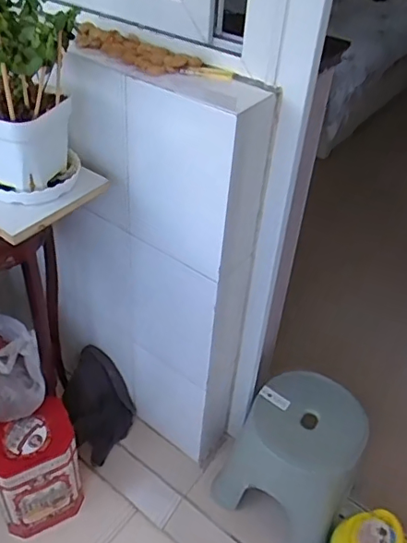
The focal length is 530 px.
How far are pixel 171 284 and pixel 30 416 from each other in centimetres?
41.4

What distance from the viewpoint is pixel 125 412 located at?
130.6 cm

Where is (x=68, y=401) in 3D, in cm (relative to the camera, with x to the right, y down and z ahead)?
(-32.1, 30.6, 126.0)

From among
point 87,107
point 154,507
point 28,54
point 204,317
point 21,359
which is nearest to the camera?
point 28,54

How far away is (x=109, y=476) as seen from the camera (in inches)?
50.12

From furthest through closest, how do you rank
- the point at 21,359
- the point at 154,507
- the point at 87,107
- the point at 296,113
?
the point at 154,507 > the point at 21,359 > the point at 87,107 > the point at 296,113

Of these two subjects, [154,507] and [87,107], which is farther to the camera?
[154,507]

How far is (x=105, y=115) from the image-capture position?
2.752ft

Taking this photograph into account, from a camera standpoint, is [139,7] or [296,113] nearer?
[296,113]

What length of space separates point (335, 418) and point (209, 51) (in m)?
0.813

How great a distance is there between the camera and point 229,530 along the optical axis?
1.195 m

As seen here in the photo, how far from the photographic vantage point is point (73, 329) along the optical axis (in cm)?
130.0

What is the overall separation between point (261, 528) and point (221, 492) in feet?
0.378

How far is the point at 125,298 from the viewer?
44.27 inches

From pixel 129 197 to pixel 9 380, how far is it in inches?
17.60

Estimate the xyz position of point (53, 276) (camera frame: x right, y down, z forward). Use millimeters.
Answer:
(-314, 10, 1093)

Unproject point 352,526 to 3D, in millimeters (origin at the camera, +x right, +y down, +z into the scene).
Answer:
(290, 499, 1094)

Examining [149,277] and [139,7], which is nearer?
[139,7]

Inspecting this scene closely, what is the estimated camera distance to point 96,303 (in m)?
1.194

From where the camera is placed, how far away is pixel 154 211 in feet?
2.966

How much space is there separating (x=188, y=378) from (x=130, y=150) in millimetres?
522

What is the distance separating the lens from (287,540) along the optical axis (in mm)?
1147

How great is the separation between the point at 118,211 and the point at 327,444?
0.644 metres
